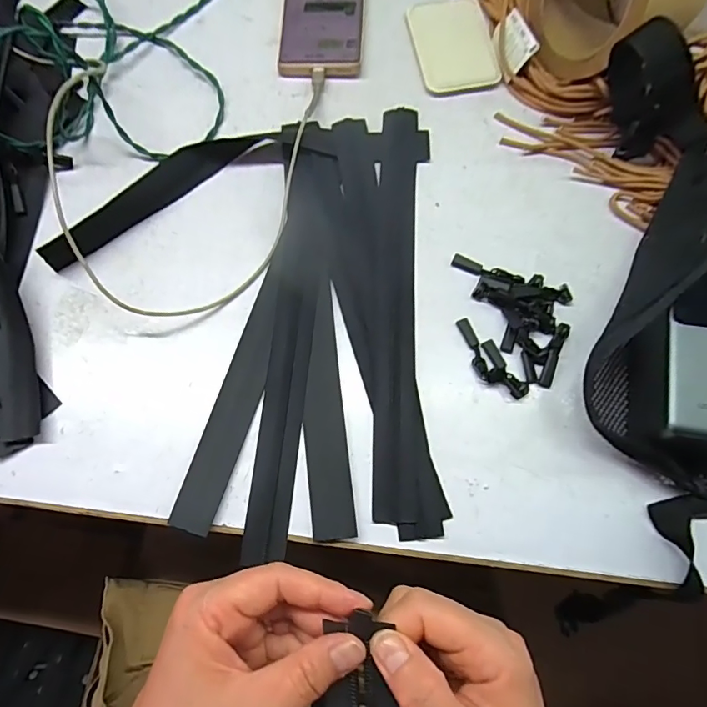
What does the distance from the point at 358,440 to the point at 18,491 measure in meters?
0.25

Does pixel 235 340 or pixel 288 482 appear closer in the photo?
pixel 288 482

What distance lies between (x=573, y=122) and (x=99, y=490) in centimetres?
49.2

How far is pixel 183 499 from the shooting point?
313 mm

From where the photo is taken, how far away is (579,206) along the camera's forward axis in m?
0.44

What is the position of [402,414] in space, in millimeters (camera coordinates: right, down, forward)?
(33, 48, 352)

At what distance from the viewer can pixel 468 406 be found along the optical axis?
365 millimetres

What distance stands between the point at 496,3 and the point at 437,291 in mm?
294

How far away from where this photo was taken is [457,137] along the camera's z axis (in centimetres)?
45.5

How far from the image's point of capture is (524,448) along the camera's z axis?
35.9 centimetres

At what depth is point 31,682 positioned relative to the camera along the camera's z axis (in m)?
0.58

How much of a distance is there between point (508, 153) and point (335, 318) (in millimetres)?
213

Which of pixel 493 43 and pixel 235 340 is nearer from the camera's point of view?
pixel 235 340

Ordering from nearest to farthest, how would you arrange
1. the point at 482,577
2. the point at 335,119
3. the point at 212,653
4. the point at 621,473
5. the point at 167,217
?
the point at 212,653, the point at 621,473, the point at 167,217, the point at 335,119, the point at 482,577

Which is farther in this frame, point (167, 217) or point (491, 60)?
point (491, 60)

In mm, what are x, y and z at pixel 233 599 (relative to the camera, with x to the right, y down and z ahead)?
(-56, 115, 201)

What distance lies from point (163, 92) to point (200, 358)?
26.7 cm

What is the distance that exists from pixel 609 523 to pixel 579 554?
31 millimetres

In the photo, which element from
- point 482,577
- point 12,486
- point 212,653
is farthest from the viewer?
point 482,577

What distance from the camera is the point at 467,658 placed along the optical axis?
200mm

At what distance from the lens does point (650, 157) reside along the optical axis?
459 millimetres

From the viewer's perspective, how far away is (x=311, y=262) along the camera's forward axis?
39.4cm

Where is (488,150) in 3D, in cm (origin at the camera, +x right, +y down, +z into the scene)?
(11.1, -16.9, 45.2)
